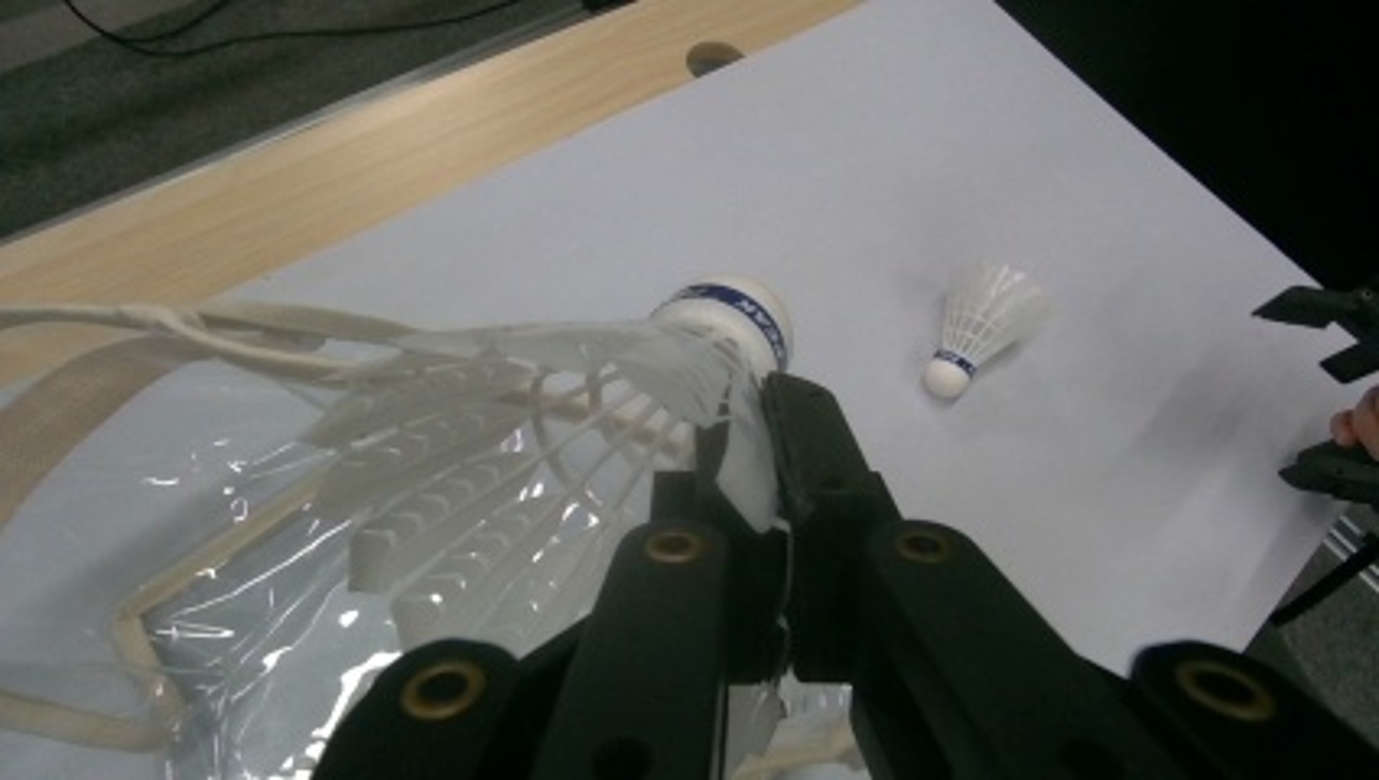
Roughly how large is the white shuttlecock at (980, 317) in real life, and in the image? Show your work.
Actual size ≈ 7.9 cm
Endpoints: (924, 374), (1023, 276)
Apparent size = sqrt((1023 - 924)^2 + (374 - 276)^2) = 139 px
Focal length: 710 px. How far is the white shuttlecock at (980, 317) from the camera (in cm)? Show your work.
Distance from the camera = focal length * actual size / apparent size = 710 * 7.9 / 139 = 40.4 cm
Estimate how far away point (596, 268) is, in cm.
42.8
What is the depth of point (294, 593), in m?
0.33
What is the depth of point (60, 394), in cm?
24.6
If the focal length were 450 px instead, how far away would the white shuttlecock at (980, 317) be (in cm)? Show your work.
Distance from the camera = focal length * actual size / apparent size = 450 * 7.9 / 139 = 25.6 cm
